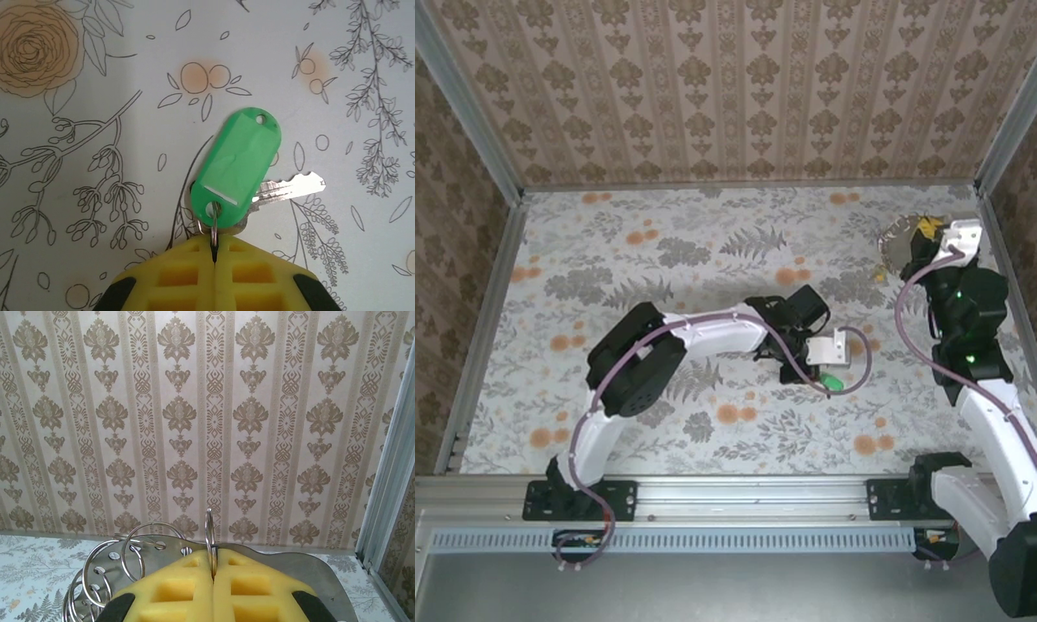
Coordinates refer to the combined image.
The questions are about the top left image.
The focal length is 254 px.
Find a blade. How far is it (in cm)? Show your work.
Pixel: (295, 186)
Edges: (254, 197), (322, 179)
Size in pixels = sqrt((322 - 254)^2 + (197 - 179)^2) = 70 px
Physical size ≈ 2.9 cm
Distance = focal length * physical size / size in pixels = 254 * 2.9 / 70 = 10.5 cm
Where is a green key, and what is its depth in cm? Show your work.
Pixel: (237, 172)
Edges: (207, 223), (264, 110)
Size in pixels = sqrt((264 - 207)^2 + (223 - 110)^2) = 127 px
Physical size ≈ 4.9 cm
Distance = focal length * physical size / size in pixels = 254 * 4.9 / 127 = 9.8 cm
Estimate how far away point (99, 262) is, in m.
0.094
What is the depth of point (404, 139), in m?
0.103
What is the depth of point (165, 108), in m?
0.099
